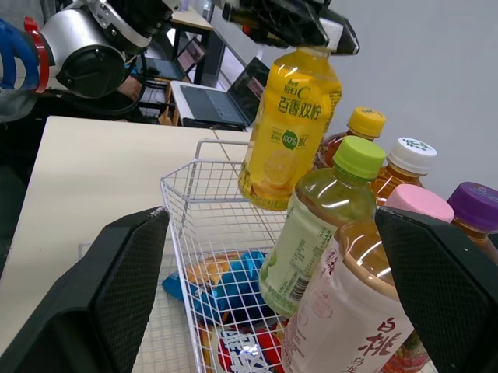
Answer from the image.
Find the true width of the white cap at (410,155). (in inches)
about 1.1 inches
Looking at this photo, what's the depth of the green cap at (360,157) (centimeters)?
about 19.1 centimeters
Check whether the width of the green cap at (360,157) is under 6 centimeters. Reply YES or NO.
YES
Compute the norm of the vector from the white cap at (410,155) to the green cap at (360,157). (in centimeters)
about 5.4 centimeters
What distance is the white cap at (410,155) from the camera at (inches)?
about 8.6 inches
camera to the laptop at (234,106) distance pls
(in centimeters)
about 120.7 centimeters
